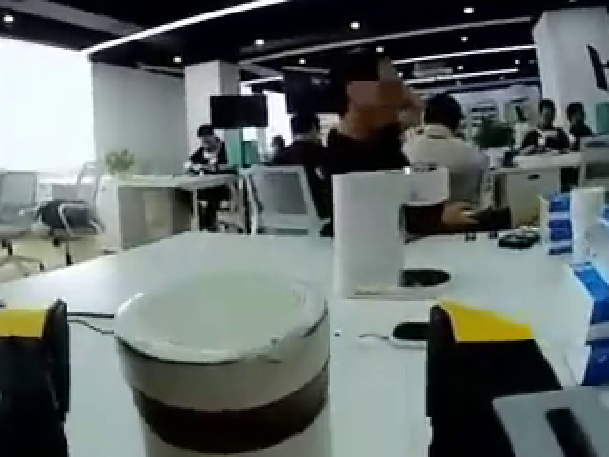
Question: Which one is more distant from the lens: pixel (76, 112) or pixel (392, 423)? Answer in a sentence.
Answer: Comparing pixel (76, 112) with pixel (392, 423), the object at greater depth is pixel (76, 112).

Question: Checking: how far is pixel (523, 413) from my camera right now? Answer in a sentence.
Answer: The camera is separated from pixel (523, 413) by 7 cm.

Question: closer one? pixel (68, 54) / pixel (149, 114)
Answer in a sentence.
Answer: Of pixel (68, 54) and pixel (149, 114), the lower depth value goes to pixel (68, 54).

Question: Could you tell me how far apart pixel (523, 413) and pixel (149, 114) really are? Answer in a sentence.
Answer: The direct distance between pixel (523, 413) and pixel (149, 114) works out to 633 cm.

Question: Find the real distance, not the image one, between pixel (392, 423) and pixel (68, 54). Answer in a sentence.
Answer: As the crow flies, pixel (392, 423) to pixel (68, 54) is 615 cm.

Question: How far off is pixel (480, 97) from whoever took this picture? Answer in a sentence.
Answer: From where the picture was taken, pixel (480, 97) is about 529 cm away.

